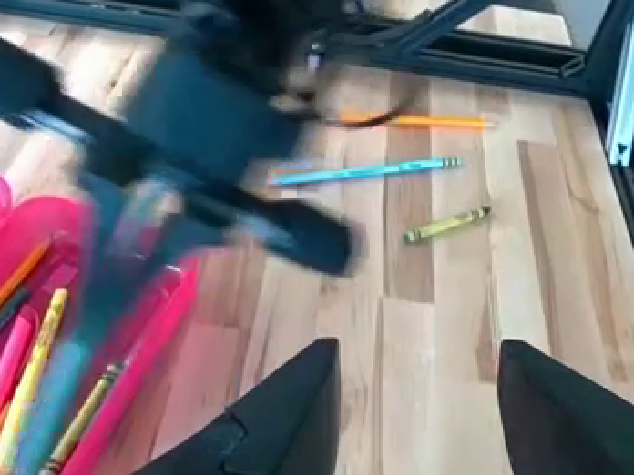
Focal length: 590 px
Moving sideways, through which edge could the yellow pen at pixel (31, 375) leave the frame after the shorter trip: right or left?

left

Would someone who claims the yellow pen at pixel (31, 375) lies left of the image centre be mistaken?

no

